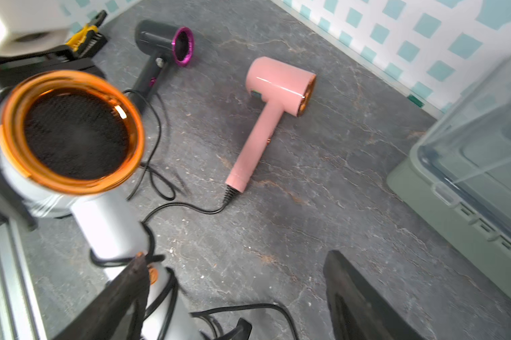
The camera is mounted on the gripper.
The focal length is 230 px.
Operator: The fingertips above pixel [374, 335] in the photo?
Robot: Yes.
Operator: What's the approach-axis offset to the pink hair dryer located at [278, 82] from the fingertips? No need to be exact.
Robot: 33 cm ahead.
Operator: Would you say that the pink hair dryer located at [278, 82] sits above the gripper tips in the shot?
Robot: Yes.
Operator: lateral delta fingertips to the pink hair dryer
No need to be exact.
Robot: It's 8 cm right.
